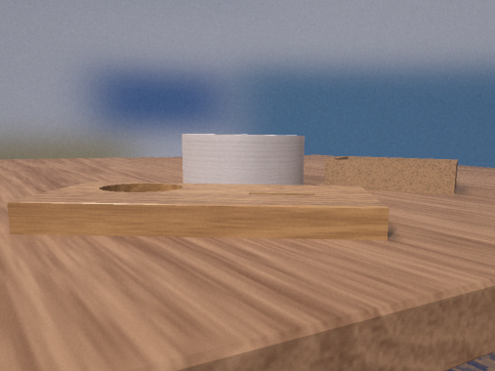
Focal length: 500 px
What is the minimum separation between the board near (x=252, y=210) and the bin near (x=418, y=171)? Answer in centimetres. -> 11.9 centimetres.
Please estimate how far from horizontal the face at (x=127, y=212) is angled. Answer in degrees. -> 90°.
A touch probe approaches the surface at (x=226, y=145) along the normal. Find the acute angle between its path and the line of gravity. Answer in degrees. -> 90°.
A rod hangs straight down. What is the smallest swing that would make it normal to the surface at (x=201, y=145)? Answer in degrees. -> 90°.
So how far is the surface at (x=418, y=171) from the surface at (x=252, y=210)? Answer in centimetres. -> 24.0 centimetres.
